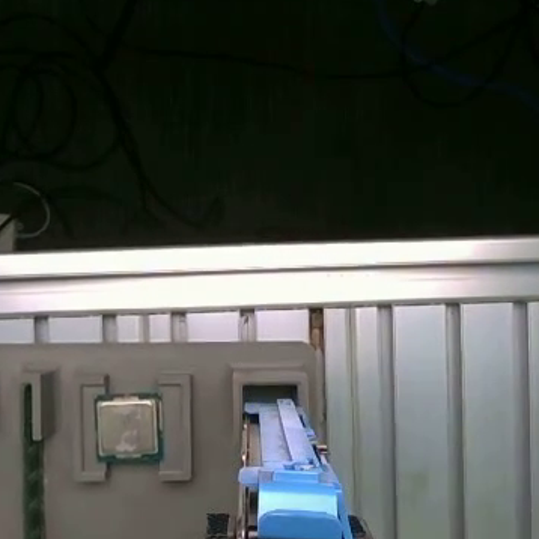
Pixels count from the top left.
Operator: The processor seen at (130, 426) — how wide is it in reality? [cm]
Robot: 3.6
Operator: Can you see whether the disk seen at (282, 444) or the processor seen at (130, 426) is farther from the camera?
Robot: processor
Operator: Determine the distance from the disk seen at (282, 444) to the grey fixture tray seen at (210, 371). [cm]
Robot: 15.3
Operator: Tell me the distance from the viewpoint to the grey fixture tray seen at (210, 371). [cm]
Robot: 33.7
